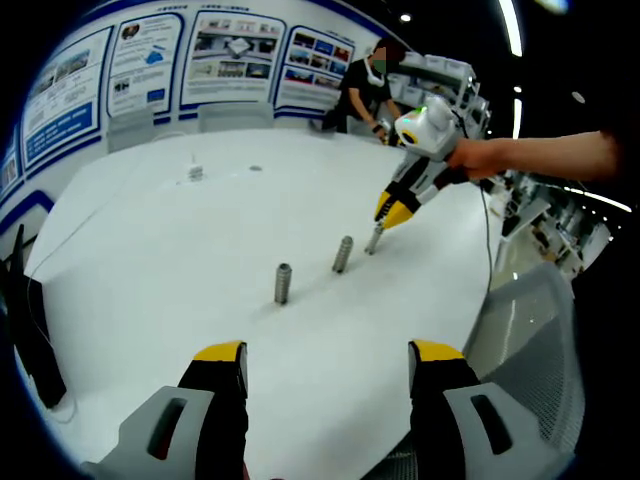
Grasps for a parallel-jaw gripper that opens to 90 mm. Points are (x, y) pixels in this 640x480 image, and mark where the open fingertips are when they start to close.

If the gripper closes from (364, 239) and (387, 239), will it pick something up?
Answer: Yes

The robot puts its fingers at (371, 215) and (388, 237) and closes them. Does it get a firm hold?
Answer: No

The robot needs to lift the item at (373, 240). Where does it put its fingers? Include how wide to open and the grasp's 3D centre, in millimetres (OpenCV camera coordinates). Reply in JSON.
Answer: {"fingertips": [[363, 233], [387, 244]], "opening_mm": 42, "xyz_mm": [80, -10, 326]}

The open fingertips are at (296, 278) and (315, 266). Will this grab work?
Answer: No

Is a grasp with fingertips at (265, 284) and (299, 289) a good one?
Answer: Yes

